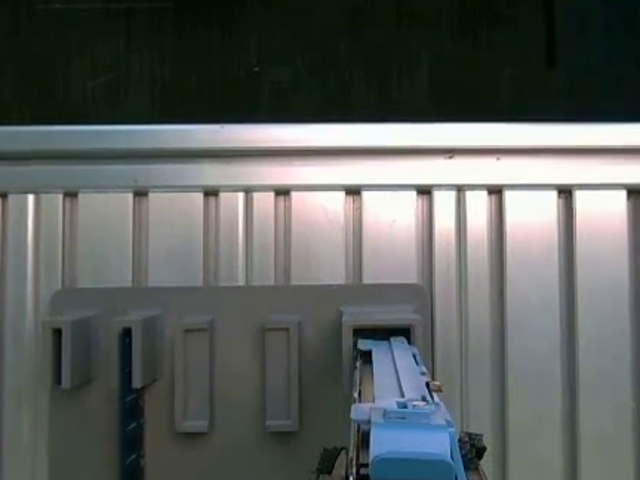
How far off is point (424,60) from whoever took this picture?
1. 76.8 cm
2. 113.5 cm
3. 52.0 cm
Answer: 2. 113.5 cm
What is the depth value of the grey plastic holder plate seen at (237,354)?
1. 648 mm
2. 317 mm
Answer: 2. 317 mm
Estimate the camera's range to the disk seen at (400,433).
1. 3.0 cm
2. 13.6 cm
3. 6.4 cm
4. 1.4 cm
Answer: 2. 13.6 cm
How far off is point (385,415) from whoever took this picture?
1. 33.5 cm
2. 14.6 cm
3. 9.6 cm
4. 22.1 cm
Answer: 2. 14.6 cm
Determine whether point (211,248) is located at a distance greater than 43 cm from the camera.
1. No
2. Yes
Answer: 1. No
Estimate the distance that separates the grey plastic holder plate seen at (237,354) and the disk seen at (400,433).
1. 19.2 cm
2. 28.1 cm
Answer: 1. 19.2 cm
